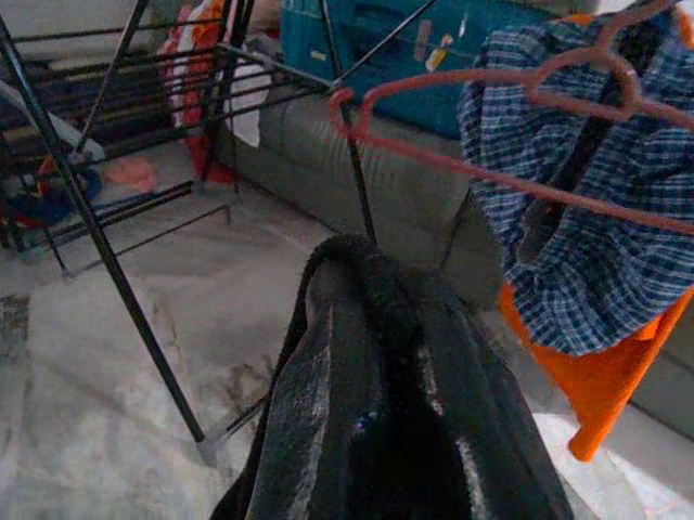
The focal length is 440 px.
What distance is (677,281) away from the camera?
0.445 m

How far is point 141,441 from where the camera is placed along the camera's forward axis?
805 millimetres

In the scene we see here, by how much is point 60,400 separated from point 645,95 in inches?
41.51

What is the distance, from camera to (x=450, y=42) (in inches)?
35.32

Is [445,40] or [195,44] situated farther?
[195,44]

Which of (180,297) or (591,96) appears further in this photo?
(180,297)

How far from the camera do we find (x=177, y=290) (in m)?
1.105

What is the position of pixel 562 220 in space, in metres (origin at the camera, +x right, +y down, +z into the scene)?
(0.258, -0.045, 0.538)

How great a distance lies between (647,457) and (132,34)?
1.152 meters

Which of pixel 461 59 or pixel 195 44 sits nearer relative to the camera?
pixel 461 59

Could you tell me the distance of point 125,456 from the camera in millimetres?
780

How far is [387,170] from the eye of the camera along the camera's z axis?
1.023 m

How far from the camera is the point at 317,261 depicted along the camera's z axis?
10.3 centimetres

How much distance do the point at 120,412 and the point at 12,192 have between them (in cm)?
53.9

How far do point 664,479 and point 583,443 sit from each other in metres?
0.348

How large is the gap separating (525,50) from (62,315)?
106.0 centimetres

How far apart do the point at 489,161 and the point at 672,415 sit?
0.723 metres

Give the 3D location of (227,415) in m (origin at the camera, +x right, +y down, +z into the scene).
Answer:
(-0.243, 0.311, 0.865)

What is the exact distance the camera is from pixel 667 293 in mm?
454

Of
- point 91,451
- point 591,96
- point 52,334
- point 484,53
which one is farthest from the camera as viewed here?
point 52,334

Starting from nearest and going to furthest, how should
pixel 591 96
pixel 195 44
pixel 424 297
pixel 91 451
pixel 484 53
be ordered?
pixel 424 297 → pixel 591 96 → pixel 484 53 → pixel 91 451 → pixel 195 44

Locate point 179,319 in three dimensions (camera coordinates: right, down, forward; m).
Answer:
(-0.402, 0.145, 1.034)

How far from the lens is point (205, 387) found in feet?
2.978
